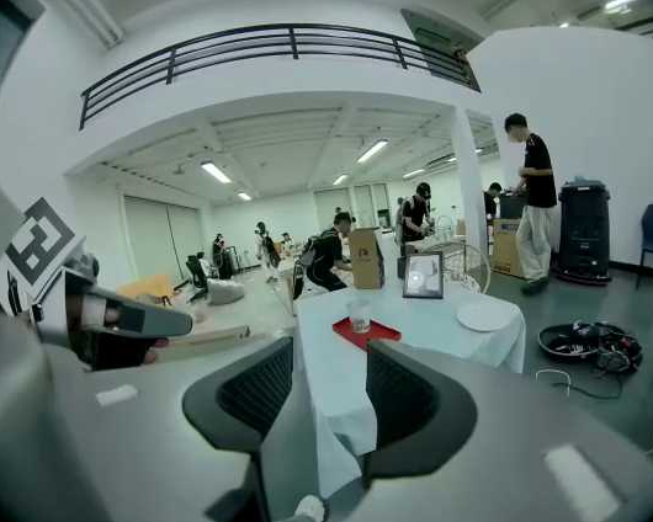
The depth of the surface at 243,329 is 216.0 cm.
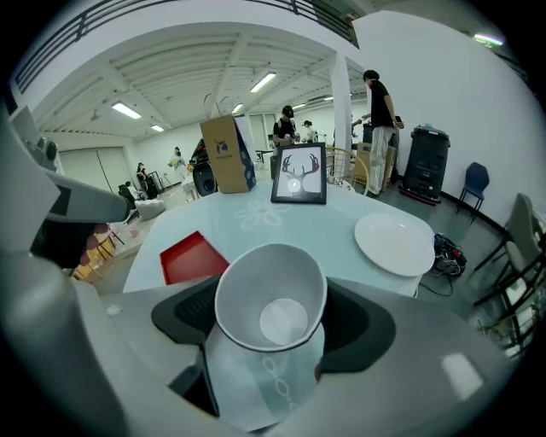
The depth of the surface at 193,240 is 26.0 cm.
